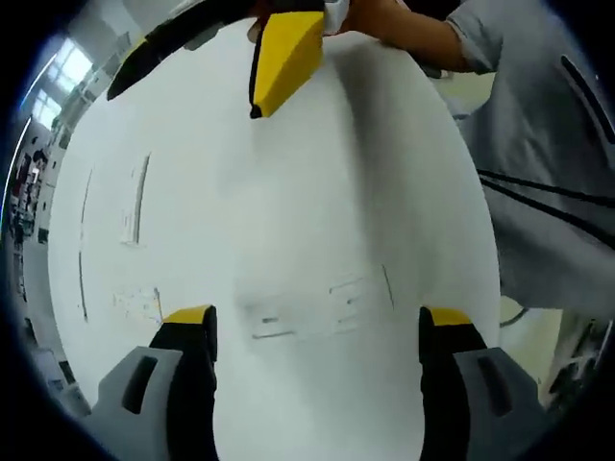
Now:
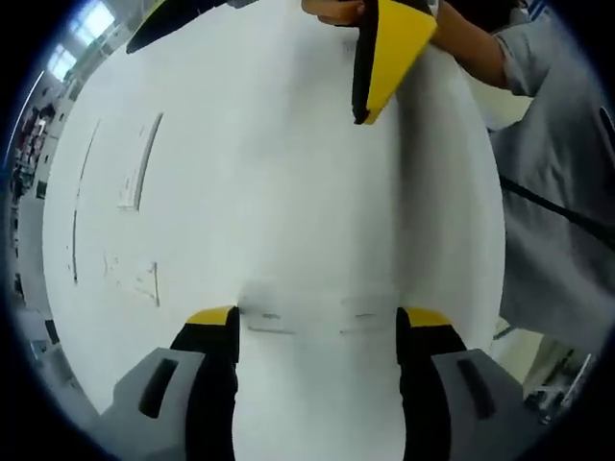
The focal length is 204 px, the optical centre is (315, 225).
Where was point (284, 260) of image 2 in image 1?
[272, 268]
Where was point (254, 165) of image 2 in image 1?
[234, 188]
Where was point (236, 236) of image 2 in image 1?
[227, 253]
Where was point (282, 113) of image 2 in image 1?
[254, 138]
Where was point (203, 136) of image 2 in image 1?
[188, 169]
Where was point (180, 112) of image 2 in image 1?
[165, 150]
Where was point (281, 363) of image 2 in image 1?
[284, 368]
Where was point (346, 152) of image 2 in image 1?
[313, 162]
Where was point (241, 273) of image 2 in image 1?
[235, 285]
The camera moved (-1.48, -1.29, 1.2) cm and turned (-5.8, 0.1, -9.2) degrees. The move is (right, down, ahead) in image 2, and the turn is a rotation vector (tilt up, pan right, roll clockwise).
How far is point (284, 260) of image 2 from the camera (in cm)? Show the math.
Match in image 1: (272, 268)
Lens distortion: small
Corrected for the turn = (272, 268) rotated by (5.8, -0.1, 9.2) degrees = (268, 240)
Shift in y = 240 - 260 = -20 px
Pixels from centre = 240 - 225 = 15 px
Depth = (focal length × move down - pixels from centre × move ahead) / shift = (204 × (-1.29) - 15 × 1.2) / (-20) = (-263.16 - 18) / (-20) = -281.16 / (-20) = 14.1 cm
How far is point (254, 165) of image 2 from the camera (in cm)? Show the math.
Match in image 1: (234, 188)
Lens distortion: small
Corrected for the turn = (234, 188) rotated by (5.8, -0.1, 9.2) degrees = (240, 153)
Shift in x = 240 - 254 = -14 px
Pixels from centre = 240 - 315 = -75 px
Depth = (focal length × move right - pixels from centre × move ahead) / shift = (204 × (-1.48) - (-75) × 1.2) / (-14) = (-301.92 - (-90)) / (-14) = -211.92 / (-14) = 15.1 cm
